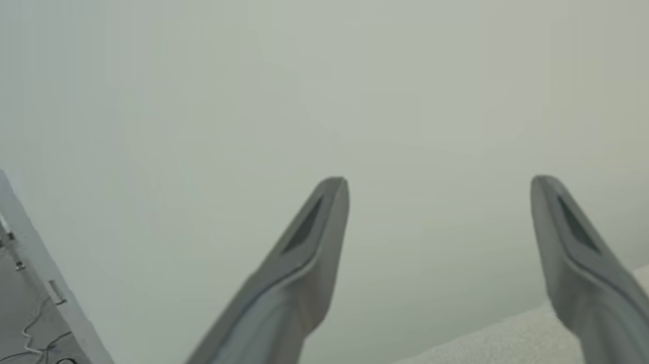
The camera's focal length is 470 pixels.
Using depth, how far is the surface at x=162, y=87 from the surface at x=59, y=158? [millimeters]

Approximately 148 mm

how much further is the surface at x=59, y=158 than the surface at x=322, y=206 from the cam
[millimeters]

Approximately 486 mm

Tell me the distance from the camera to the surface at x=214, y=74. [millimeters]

Approximately 538 mm

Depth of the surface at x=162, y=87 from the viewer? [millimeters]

Approximately 546 mm

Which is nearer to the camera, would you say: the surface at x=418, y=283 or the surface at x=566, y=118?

The surface at x=566, y=118

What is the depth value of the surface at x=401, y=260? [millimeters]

Approximately 616 mm

